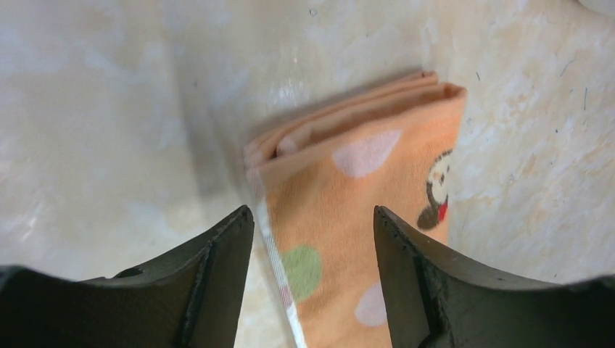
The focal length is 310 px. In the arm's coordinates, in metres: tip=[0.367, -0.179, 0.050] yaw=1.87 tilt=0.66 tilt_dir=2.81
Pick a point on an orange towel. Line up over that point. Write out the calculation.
Orange towel: at (357, 157)
Going straight down, the gripper lands at: (302, 203)
Error right in the picture ≈ 0.031 m
Error up in the picture ≈ 0.021 m
Picture right, in the arm's axes = (cos(yaw), sin(yaw)) = (cos(1.87), sin(1.87)) = (-0.295, 0.956)
Picture up, in the arm's axes = (-sin(yaw), cos(yaw)) = (-0.956, -0.295)
Move = error right × picture right + error up × picture up = 0.031 × (-0.295, 0.956) + 0.021 × (-0.956, -0.295) = (-0.029, 0.023) m
Target = tip + move = (0.367, -0.179) + (-0.029, 0.023) = (0.338, -0.156) m
Length of the move = √((-0.029)² + 0.023²) = 0.037 m
Already lined up (within 0.02 m)? 0.037 ≥ 0.02, so no
